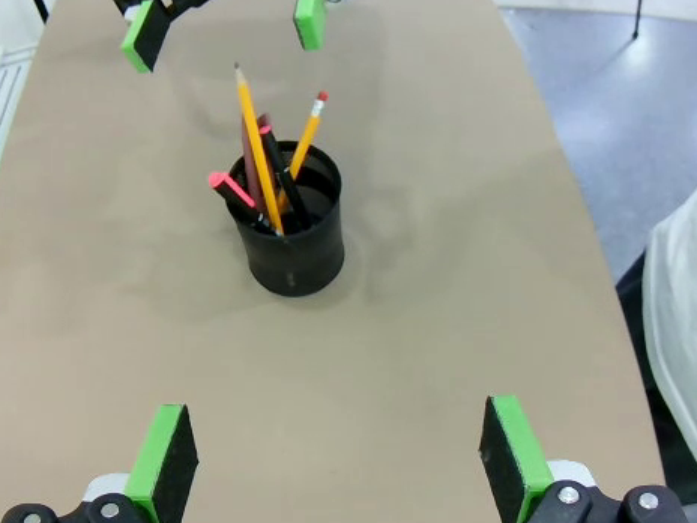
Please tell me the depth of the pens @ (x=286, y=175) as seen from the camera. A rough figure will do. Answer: Around 38 centimeters.
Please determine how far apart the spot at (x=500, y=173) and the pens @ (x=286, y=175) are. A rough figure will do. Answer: Around 22 centimeters.
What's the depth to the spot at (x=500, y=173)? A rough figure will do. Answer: Around 50 centimeters.
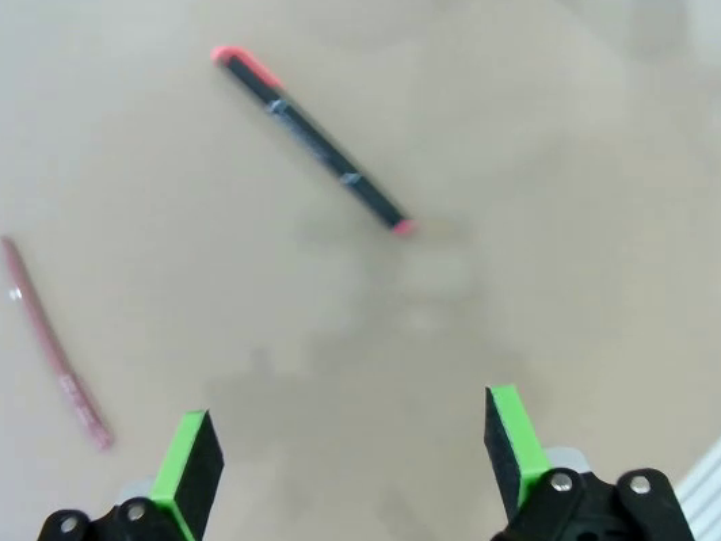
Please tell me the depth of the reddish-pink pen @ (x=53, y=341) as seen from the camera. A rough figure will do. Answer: Around 25 centimeters.
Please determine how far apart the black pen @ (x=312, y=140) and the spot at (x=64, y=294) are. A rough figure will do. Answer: Around 17 centimeters.
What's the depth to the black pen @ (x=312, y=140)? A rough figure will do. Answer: Around 23 centimeters.
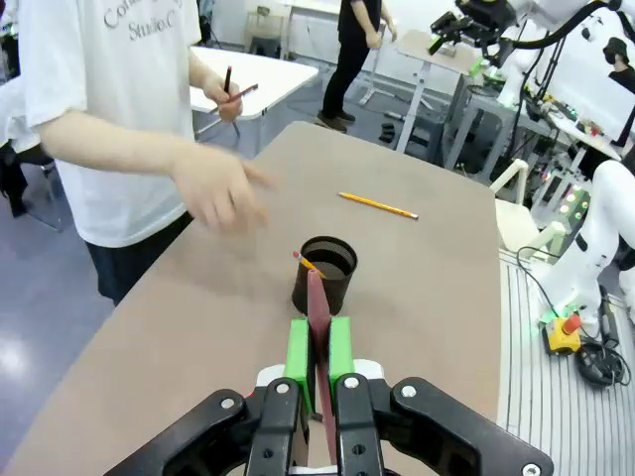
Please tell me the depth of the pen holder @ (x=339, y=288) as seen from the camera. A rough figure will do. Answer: Around 50 centimeters.
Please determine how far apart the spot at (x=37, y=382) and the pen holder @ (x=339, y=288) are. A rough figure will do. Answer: Around 149 centimeters.
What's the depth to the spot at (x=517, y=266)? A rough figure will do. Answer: Around 92 centimeters.
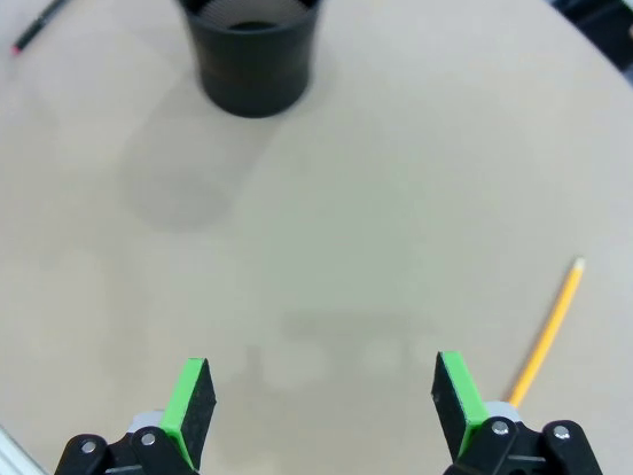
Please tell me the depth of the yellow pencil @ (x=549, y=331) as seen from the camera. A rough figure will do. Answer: Around 27 centimeters.
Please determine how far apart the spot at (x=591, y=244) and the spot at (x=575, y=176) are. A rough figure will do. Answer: Around 6 centimeters.
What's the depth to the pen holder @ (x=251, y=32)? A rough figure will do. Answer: Around 18 centimeters.
